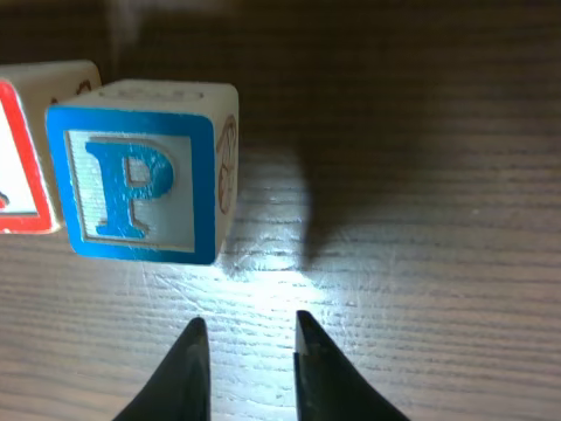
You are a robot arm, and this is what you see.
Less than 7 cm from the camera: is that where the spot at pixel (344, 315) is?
No.
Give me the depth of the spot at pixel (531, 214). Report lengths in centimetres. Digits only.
9.8
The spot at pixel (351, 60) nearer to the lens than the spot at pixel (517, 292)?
Yes.
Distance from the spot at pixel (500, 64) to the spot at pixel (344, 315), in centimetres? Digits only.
7.4
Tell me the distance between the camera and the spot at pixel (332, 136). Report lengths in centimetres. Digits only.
9.1
